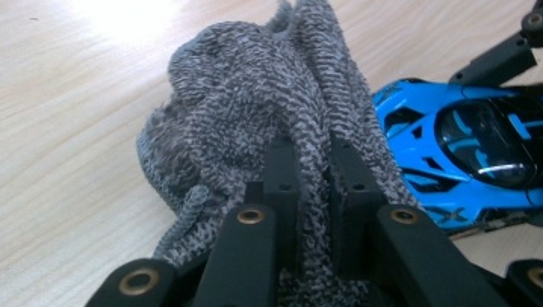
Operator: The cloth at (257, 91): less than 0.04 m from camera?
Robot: Nope
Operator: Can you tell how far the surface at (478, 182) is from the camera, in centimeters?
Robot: 12.3 cm
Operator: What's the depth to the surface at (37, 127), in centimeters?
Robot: 18.3 cm
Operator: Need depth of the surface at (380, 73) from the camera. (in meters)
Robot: 0.236 m
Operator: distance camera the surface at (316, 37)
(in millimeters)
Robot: 106 mm
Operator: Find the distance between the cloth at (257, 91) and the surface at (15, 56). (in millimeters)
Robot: 193 mm
